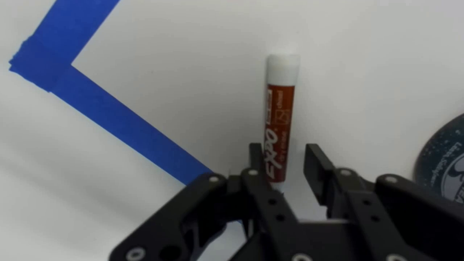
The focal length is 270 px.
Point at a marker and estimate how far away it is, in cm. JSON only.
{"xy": [282, 63], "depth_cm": 16.1}
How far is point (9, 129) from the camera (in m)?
0.170
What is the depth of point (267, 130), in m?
0.177
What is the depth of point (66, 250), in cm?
22.2
